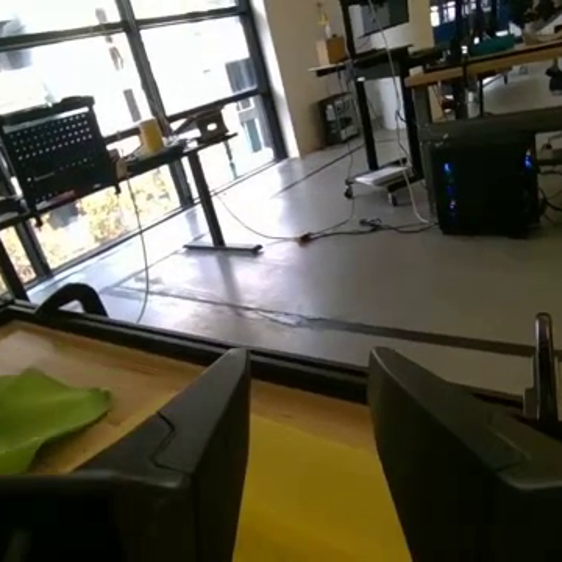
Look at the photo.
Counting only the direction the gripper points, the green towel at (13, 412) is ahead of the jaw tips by 29 cm.
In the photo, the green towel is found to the left of the gripper.
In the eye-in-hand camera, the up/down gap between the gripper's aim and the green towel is 22 cm down.
